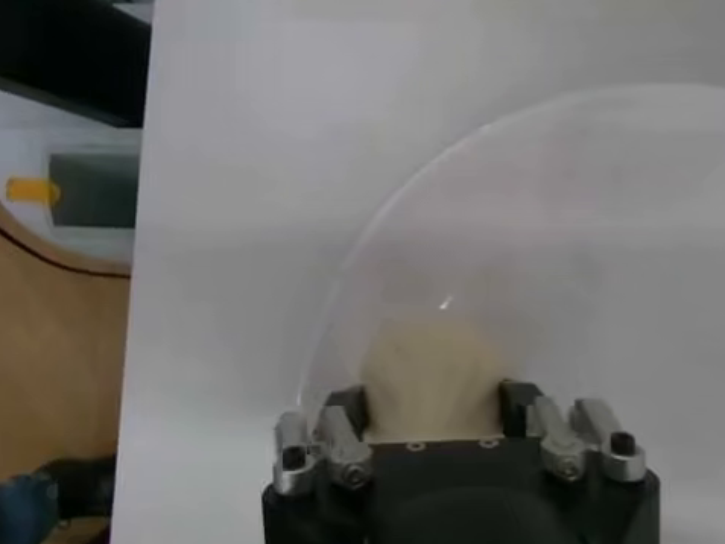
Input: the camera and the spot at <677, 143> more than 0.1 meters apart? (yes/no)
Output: yes
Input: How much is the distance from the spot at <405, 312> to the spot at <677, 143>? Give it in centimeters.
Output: roughly 14.8 centimeters
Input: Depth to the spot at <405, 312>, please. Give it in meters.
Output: roughly 0.240 meters
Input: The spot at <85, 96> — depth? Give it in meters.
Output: roughly 0.745 meters
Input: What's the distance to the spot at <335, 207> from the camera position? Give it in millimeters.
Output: roughly 261 millimeters
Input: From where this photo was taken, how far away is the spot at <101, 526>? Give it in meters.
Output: roughly 1.046 meters
